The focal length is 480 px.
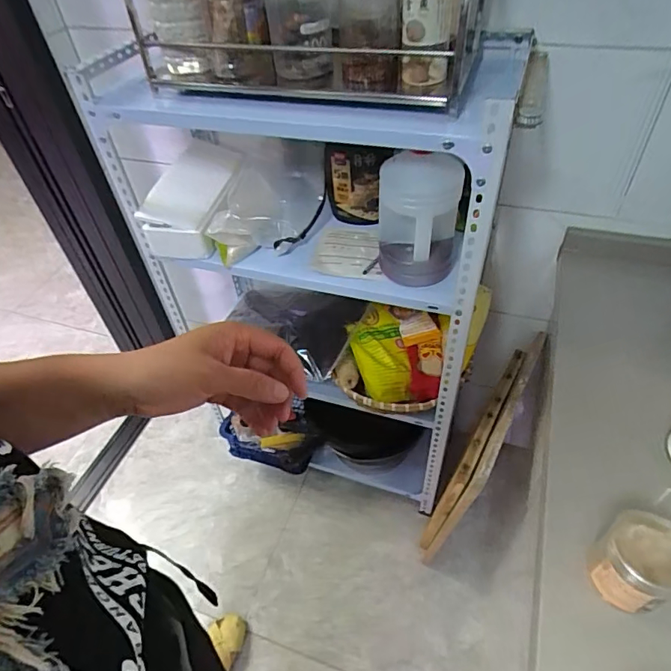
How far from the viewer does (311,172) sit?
0.99 meters

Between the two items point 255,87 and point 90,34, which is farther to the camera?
point 90,34

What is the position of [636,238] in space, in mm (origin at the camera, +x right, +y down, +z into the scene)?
(614, -198, 985)

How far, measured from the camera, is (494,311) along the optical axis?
1222 mm

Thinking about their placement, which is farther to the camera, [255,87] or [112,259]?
[112,259]

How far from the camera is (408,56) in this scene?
0.67 meters

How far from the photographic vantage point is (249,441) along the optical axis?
1368 mm

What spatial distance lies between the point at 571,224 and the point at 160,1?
2.779ft

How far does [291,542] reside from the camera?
1395mm

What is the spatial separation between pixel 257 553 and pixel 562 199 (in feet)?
3.95

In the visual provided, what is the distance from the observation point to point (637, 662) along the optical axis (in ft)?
1.73

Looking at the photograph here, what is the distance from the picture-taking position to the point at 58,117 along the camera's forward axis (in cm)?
100.7

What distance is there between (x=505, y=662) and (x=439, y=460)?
0.48m

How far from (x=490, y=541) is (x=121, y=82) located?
4.578 feet

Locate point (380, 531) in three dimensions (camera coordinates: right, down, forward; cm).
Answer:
(13.1, 57.4, 141.3)

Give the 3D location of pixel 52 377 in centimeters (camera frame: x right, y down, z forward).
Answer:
(-20.8, 3.1, 35.4)

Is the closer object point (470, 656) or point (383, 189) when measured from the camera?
point (383, 189)

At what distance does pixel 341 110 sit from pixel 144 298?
897 millimetres

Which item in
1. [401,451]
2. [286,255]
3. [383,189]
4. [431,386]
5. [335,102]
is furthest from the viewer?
[401,451]

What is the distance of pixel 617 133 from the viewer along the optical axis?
0.87m

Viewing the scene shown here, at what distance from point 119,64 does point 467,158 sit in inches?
24.13

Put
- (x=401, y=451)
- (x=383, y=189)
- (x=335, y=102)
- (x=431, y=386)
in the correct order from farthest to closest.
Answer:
(x=401, y=451) > (x=431, y=386) > (x=383, y=189) > (x=335, y=102)

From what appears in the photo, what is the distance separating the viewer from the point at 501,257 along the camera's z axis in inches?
44.61
